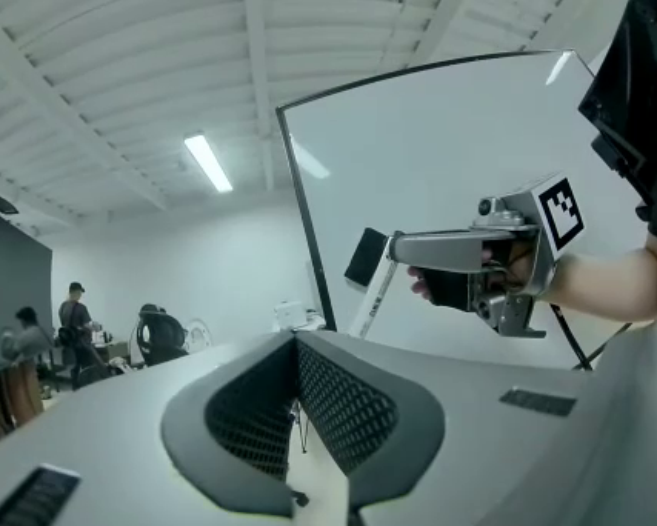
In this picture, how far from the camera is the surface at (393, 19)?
1.21 m.
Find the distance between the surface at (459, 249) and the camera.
0.19 m.
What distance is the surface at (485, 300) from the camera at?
0.21 m.
